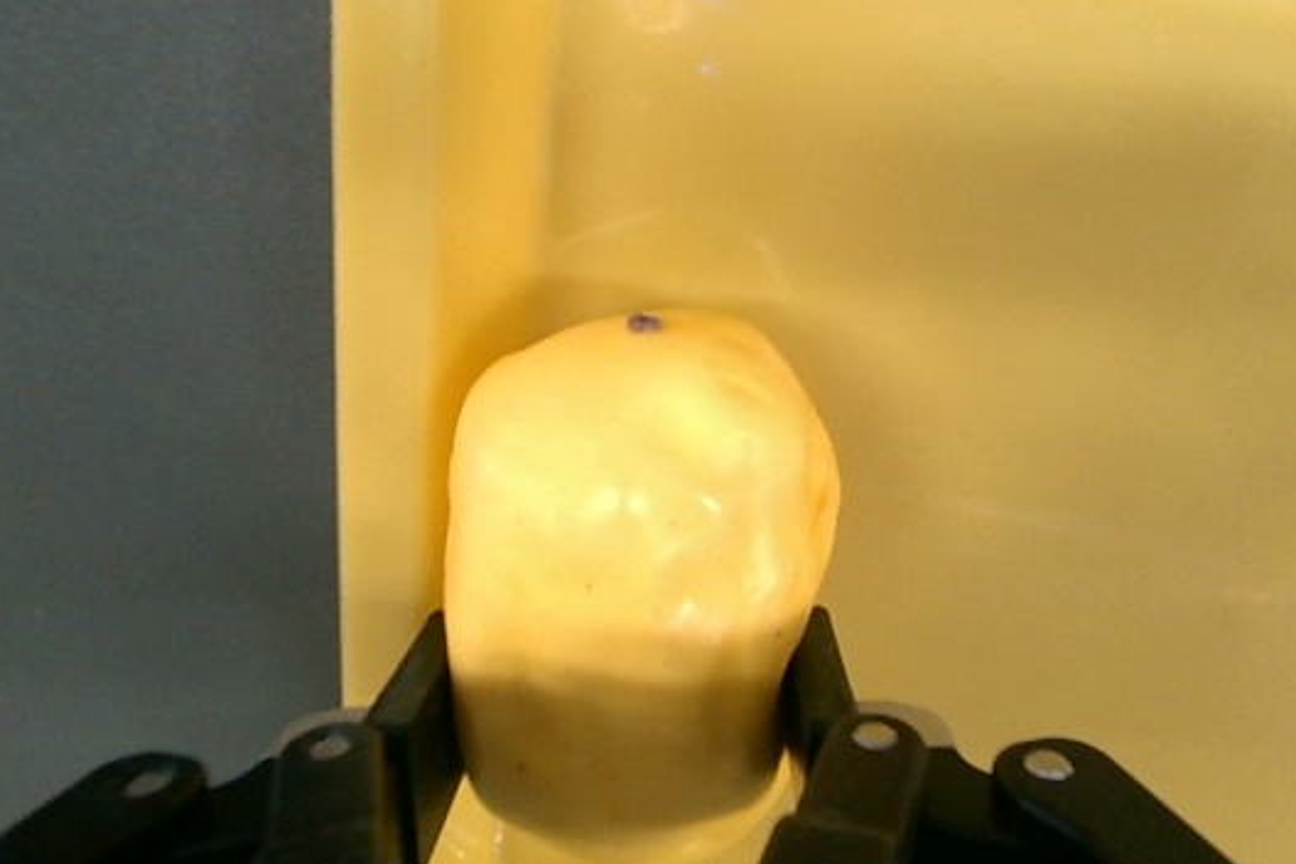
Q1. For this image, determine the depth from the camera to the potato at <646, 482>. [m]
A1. 0.122 metres.

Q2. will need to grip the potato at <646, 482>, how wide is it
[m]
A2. 0.052 metres.

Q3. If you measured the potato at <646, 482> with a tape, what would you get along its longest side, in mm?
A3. 79 millimetres.

